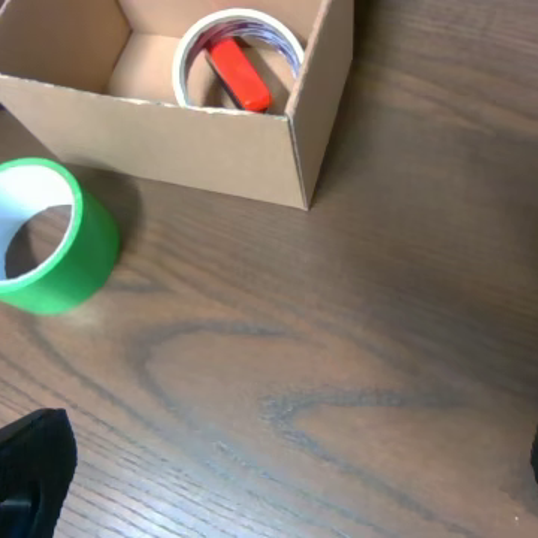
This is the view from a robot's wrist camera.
Query: On which side should I place a label so it sits over the green roll, right or left?
Result: left
Query: Would a rule saying the gripper must be to the left of the green roll, in the camera's view, be satisfied?
Result: no
